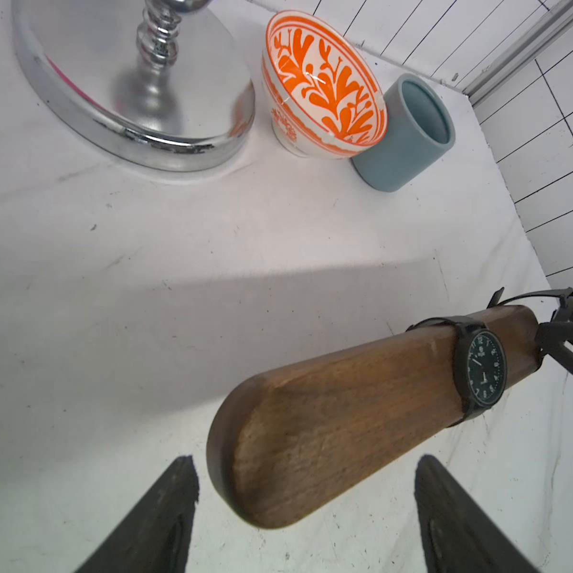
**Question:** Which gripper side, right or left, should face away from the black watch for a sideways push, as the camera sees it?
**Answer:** Left

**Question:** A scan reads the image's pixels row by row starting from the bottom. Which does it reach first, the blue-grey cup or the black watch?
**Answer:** The black watch

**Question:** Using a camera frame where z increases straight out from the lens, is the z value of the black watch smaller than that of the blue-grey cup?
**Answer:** Yes

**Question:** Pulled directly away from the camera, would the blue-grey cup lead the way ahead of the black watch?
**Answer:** Yes

